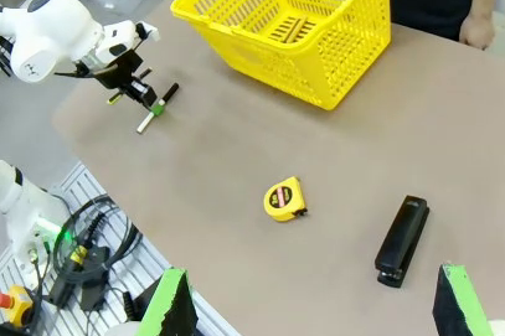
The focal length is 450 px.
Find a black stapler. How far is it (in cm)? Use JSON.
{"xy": [397, 249], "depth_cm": 54.2}
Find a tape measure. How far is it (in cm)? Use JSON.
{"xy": [284, 200], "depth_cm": 66.1}
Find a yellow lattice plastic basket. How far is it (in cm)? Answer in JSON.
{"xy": [292, 8], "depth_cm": 94.4}
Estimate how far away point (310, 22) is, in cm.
91.2
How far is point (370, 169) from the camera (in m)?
0.67
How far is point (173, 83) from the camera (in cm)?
96.5
